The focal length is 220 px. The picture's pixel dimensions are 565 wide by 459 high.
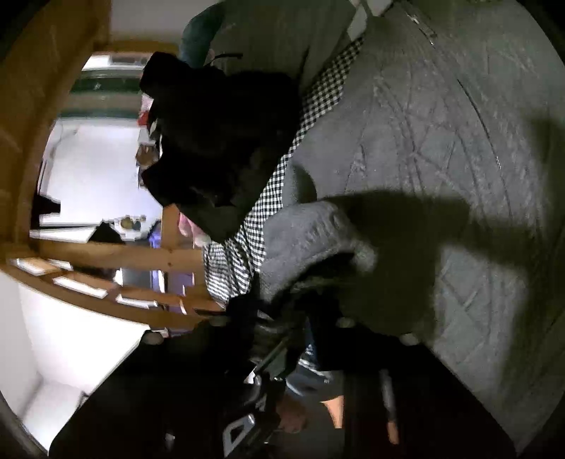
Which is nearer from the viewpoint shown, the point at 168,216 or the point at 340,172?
the point at 340,172

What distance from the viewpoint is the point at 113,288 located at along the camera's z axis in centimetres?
55.4

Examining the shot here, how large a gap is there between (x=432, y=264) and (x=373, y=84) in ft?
0.679

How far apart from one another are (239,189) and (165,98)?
257 mm

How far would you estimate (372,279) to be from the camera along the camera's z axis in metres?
0.208

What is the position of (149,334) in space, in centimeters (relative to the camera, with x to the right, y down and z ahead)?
(-5.5, 4.4, 7.0)

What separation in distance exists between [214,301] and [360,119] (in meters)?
0.765

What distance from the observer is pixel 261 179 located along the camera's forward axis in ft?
1.386

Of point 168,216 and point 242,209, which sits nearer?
point 242,209

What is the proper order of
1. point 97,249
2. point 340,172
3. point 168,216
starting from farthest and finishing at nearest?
1. point 168,216
2. point 97,249
3. point 340,172

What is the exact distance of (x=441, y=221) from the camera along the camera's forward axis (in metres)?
0.144

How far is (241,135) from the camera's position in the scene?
1.202 feet

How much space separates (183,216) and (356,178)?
709mm

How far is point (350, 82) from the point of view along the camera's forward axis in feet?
0.734

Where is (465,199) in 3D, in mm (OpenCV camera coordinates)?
(146, -24, 124)

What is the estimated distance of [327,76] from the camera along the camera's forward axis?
0.859ft

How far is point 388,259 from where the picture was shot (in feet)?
0.631

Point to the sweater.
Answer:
(311, 240)
